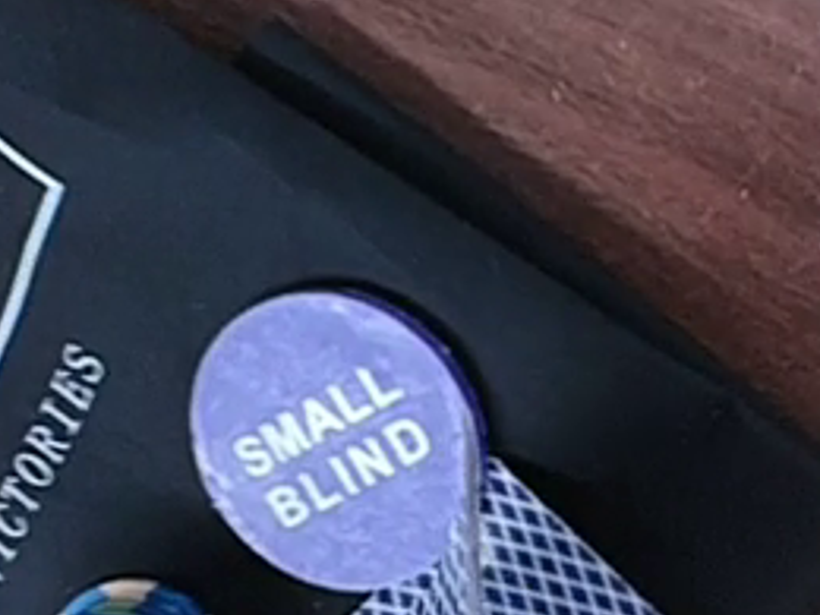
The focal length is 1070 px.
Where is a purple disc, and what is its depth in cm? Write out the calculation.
Pixel: (332, 417)
Edge pixels: (268, 301), (406, 578)
Size in pixels = √((406 - 268)² + (578 - 301)²) = 309 px
Physical size ≈ 4.6 cm
Distance = focal length · physical size / size in pixels = 1070 · 4.6 / 309 = 15.9 cm
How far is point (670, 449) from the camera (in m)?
0.150
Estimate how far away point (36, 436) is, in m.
0.174
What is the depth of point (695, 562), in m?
0.152
